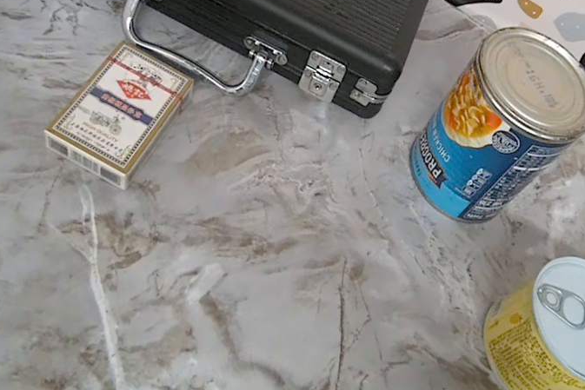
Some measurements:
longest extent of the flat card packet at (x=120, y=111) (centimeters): 9
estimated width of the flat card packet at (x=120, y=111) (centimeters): 6
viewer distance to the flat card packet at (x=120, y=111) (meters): 0.39
